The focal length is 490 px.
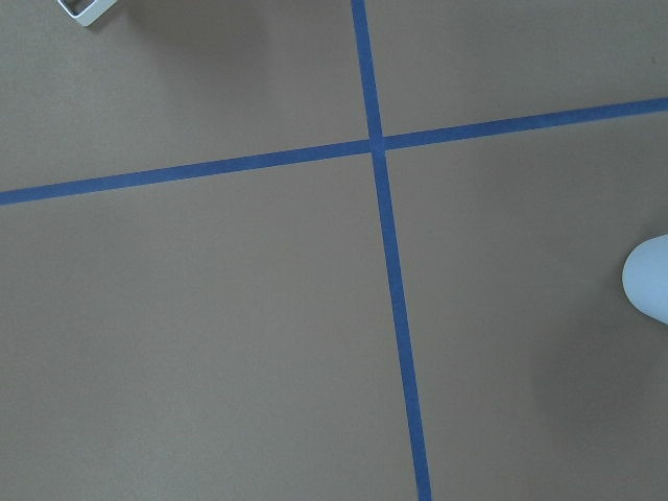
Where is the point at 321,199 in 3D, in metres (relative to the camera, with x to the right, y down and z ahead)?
(-0.009, -0.040, 0.358)

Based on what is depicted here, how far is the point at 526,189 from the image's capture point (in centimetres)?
35.2

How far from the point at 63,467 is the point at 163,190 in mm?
224

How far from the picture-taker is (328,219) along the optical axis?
1.174 feet

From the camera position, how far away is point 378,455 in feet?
1.175

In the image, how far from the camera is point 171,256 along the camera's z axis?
36.3cm

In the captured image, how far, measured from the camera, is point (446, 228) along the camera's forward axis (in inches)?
13.96

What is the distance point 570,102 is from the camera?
35.0cm

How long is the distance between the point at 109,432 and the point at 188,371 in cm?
7.7

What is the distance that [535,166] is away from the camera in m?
0.352

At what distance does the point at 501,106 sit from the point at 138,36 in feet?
0.898

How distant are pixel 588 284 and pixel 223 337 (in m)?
0.269

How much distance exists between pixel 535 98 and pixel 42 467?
0.460 meters

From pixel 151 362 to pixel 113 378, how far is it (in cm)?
3.2

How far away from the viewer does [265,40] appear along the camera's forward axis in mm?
358

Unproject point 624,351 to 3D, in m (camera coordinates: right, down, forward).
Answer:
(0.210, 0.071, 0.351)

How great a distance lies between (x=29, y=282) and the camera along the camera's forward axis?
36.7cm

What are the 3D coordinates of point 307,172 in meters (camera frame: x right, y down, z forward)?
(-0.020, -0.060, 0.358)
